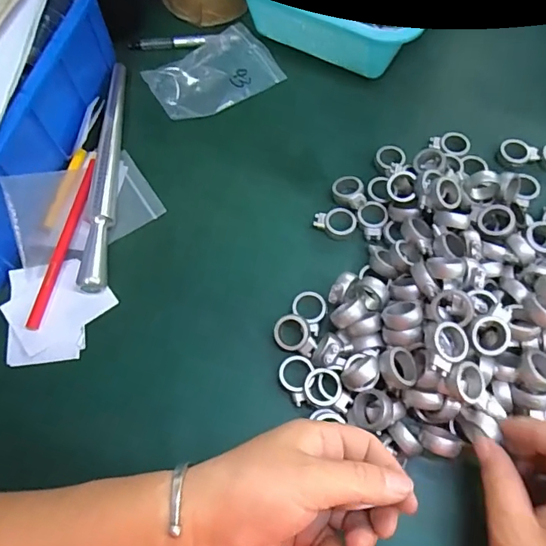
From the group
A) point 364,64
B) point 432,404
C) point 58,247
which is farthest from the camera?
point 364,64

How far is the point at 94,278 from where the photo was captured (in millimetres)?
358

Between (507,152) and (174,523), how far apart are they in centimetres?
38.9

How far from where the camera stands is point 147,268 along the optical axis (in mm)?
378

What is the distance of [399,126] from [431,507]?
318 millimetres

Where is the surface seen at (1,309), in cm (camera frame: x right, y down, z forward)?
(-20.8, 2.8, 35.7)

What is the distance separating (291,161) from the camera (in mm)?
418

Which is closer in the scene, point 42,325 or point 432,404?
point 432,404

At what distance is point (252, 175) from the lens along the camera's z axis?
40.9cm

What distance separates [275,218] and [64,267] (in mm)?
176

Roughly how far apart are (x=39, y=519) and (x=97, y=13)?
1.302ft

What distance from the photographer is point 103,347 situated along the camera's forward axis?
1.167 feet

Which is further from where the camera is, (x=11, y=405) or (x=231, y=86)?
(x=231, y=86)

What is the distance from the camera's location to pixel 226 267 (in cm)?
37.0

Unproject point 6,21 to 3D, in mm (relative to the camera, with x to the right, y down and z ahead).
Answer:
(-199, -188, 347)

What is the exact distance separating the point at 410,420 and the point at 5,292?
0.32 metres

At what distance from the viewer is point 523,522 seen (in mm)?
240

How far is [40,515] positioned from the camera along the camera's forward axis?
0.23 m

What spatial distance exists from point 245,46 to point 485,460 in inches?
16.21

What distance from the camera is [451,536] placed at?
297 millimetres

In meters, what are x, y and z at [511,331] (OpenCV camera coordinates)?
(0.157, 0.038, 0.305)

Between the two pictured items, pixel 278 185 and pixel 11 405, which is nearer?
pixel 11 405

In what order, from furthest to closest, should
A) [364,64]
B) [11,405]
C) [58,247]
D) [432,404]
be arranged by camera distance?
[364,64]
[58,247]
[11,405]
[432,404]
